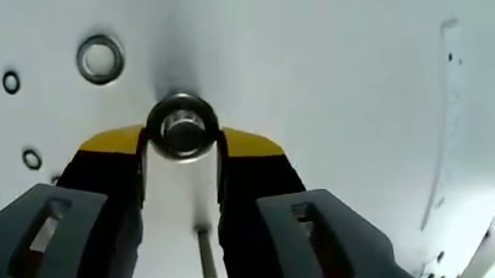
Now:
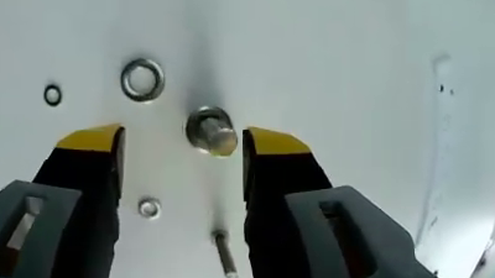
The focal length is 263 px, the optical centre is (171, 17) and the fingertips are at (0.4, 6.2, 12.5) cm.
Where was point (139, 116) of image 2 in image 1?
[98, 101]
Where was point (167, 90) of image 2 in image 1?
[129, 69]
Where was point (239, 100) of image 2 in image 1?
[218, 82]
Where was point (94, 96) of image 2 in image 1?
[52, 81]
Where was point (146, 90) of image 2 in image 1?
[104, 70]
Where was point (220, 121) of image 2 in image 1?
[191, 114]
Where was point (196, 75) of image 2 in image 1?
[166, 57]
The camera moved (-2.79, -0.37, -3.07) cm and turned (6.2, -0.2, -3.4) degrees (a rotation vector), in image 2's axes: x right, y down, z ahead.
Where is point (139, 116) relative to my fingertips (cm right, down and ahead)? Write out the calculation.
In image 1: (98, 101)
Lens distortion: small
Corrected for the turn = (98, 101) rotated by (-6.2, 0.2, 3.4) degrees = (90, 129)
Parallax in x = 90 - 139 = -49 px
Pixels from centre = 90 - 171 = -81 px
Depth = (focal length * move right - pixels from centre * move ahead) / parallax = (263 * (-2.79) - (-81) * (-3.07)) / (-49) = (-733.77 - 248.67) / (-49) = -982.44 / (-49) = 20.0 cm
Right of the camera ≈ -2.6 cm
Down from the camera ≈ 8.0 cm
Offset = (right, down, depth) - fingertips = (-2.6, 8.0, 20.0) - (0.4, 6.2, 12.5) = (-3.0, 1.8, 7.5) cm
Is that point where the fingertips would close? no
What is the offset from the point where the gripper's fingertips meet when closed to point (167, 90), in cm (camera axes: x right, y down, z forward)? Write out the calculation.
In image 1: (129, 69)
Lens distortion: small
Corrected for the turn = (129, 69) rotated by (-6.2, 0.2, 3.4) degrees = (125, 97)
Parallax in x = 125 - 167 = -42 px
Pixels from centre = 125 - 171 = -46 px
Depth = (focal length * move right - pixels from centre * move ahead) / parallax = (263 * (-2.79) - (-46) * (-3.07)) / (-42) = (-733.77 - 141.22) / (-42) = -874.99 / (-42) = 20.8 cm
Right of the camera ≈ -0.3 cm
Down from the camera ≈ 6.0 cm
Offset = (right, down, depth) - fingertips = (-0.3, 6.0, 20.8) - (0.4, 6.2, 12.5) = (-0.7, -0.2, 8.3) cm
Is that point where the fingertips would close? no
